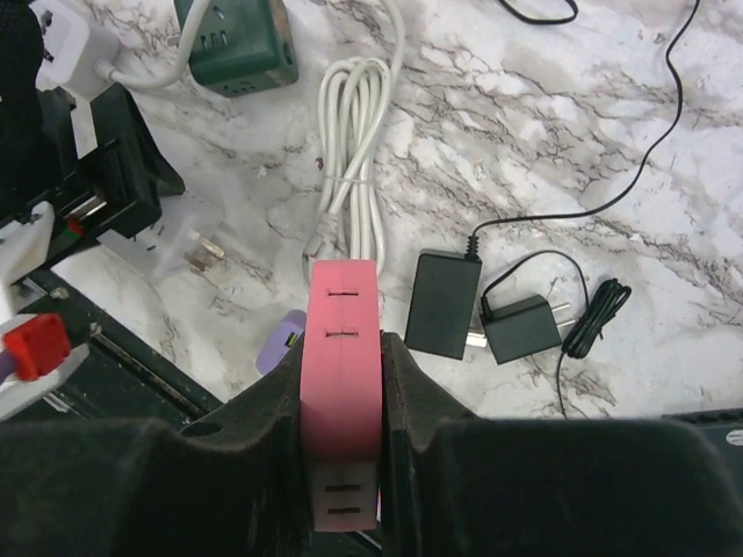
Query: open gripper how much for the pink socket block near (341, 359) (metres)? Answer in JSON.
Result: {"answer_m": 0.016}
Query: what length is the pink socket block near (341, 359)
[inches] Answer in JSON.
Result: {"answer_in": 2.5}
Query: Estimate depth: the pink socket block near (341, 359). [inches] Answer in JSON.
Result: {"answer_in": 3.7}
